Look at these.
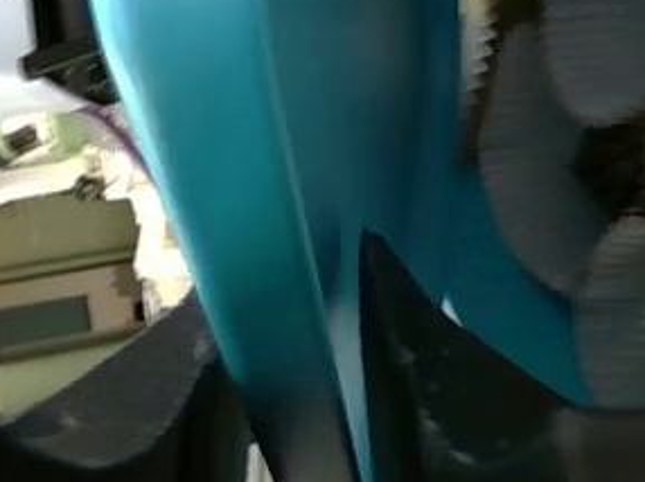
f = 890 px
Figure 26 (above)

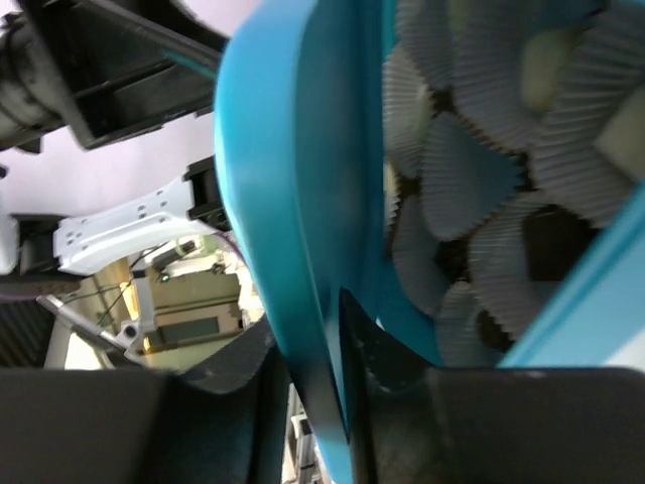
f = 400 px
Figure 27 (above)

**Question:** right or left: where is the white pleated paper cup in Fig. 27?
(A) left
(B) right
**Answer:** (B)

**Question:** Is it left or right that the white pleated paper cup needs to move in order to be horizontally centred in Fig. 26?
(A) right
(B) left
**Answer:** (B)

